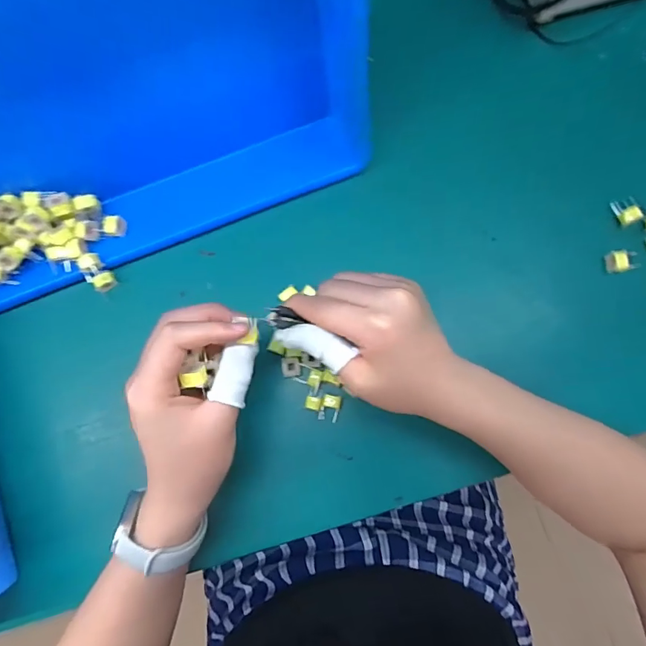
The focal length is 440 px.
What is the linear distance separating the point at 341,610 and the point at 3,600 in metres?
0.276

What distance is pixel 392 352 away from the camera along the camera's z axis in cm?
25.8

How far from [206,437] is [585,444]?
271 millimetres

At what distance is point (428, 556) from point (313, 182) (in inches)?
14.74

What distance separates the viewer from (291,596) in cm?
41.4

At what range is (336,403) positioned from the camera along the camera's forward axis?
36.1 centimetres

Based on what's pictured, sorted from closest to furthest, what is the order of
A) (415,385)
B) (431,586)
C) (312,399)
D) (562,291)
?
(415,385) < (312,399) < (431,586) < (562,291)

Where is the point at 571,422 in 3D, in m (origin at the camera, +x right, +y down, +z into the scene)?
(0.186, 0.074, 0.318)

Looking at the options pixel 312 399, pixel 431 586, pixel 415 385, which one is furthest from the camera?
pixel 431 586

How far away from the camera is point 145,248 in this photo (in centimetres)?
38.7

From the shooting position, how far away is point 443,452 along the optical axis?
0.342 meters

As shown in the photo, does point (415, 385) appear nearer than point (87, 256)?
Yes

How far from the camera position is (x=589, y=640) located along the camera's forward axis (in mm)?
659

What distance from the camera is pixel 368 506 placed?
359 millimetres

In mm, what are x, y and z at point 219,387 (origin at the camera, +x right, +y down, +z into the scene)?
(-64, 40, 277)

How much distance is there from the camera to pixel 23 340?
15.04 inches

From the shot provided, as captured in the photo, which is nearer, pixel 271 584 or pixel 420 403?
pixel 420 403

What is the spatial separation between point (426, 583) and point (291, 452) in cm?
18.7

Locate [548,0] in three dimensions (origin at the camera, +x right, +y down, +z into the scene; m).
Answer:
(0.201, -0.287, 0.385)

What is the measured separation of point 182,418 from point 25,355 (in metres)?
0.206

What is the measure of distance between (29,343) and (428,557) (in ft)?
1.364

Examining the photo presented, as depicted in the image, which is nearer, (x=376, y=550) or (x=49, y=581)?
(x=49, y=581)

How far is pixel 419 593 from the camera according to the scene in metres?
0.401
